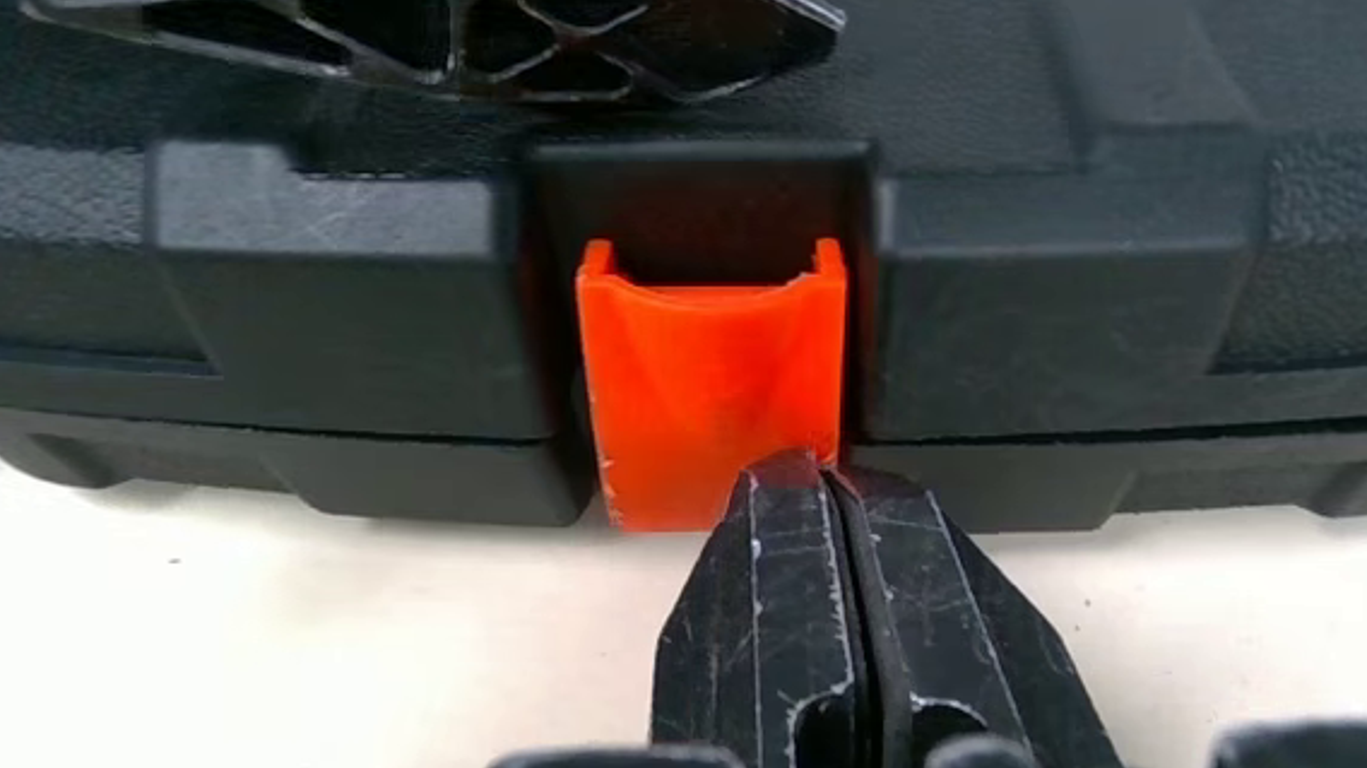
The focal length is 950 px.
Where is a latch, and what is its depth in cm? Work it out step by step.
Position in the image: (713, 371)
Endpoints: (586, 385), (843, 385)
Size in pixels = 843 − 586 = 257 px
Real size ≈ 2.8 cm
Distance = focal length × real size / size in pixels = 950 × 2.8 / 257 = 10.4 cm
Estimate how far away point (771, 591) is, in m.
0.079
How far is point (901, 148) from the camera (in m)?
0.094
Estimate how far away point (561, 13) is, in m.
0.086
